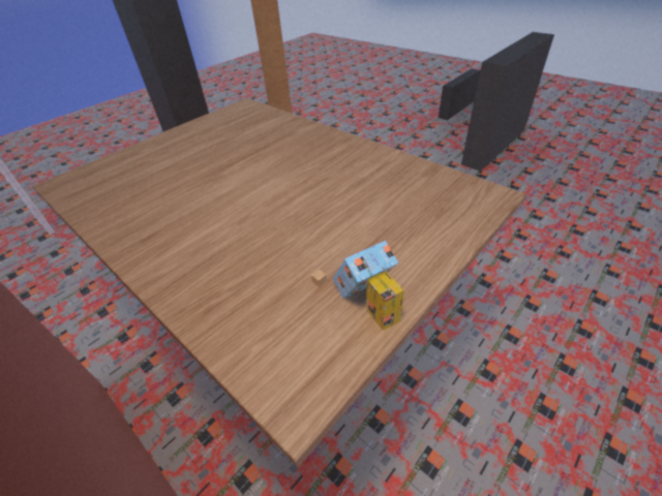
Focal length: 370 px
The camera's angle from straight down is 47 degrees.
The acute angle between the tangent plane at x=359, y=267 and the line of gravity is 62 degrees.
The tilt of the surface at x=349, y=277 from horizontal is 89 degrees.
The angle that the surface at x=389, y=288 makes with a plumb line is 90 degrees.
